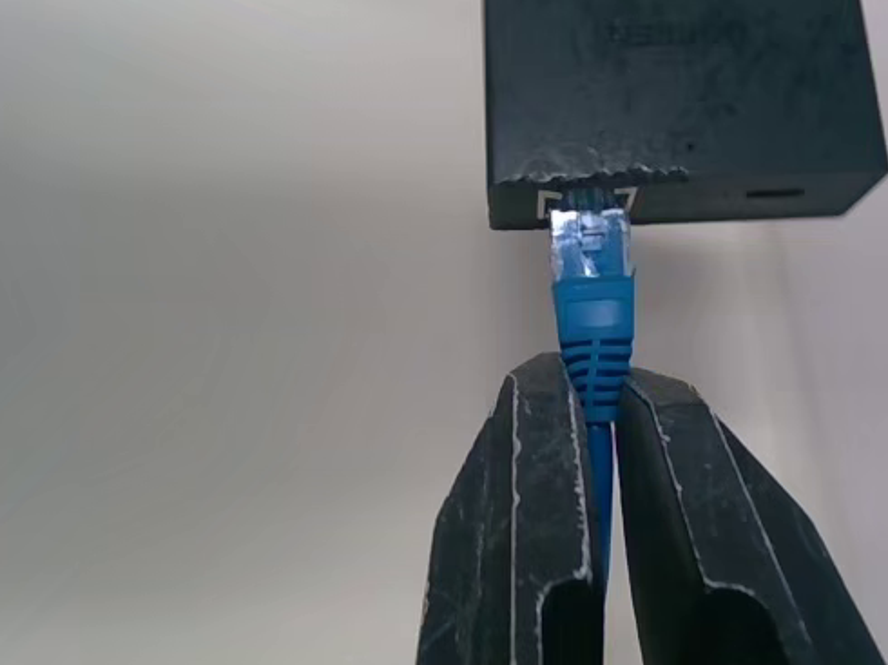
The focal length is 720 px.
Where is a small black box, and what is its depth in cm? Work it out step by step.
Position in the image: (678, 55)
Endpoints: (487, 72), (869, 58)
Size in pixels = sqrt((869 - 487)^2 + (72 - 58)^2) = 382 px
True size ≈ 5.4 cm
Distance = focal length * true size / size in pixels = 720 * 5.4 / 382 = 10.2 cm
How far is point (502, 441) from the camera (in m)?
0.074
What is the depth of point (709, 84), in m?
0.099
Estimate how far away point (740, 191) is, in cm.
10.2
